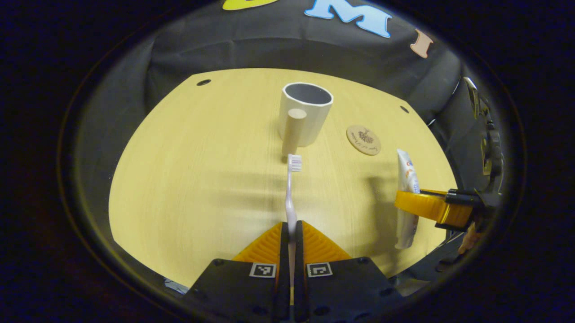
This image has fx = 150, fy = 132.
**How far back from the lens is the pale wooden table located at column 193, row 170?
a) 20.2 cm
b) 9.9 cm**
a) 20.2 cm

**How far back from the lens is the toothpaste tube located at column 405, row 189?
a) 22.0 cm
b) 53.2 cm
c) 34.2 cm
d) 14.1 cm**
d) 14.1 cm

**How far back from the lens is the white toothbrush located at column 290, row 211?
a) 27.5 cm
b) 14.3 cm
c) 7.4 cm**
b) 14.3 cm

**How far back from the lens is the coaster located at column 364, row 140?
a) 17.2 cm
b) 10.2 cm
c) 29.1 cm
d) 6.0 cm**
c) 29.1 cm

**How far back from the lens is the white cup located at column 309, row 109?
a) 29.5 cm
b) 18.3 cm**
b) 18.3 cm

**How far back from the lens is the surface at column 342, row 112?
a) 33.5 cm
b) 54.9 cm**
a) 33.5 cm

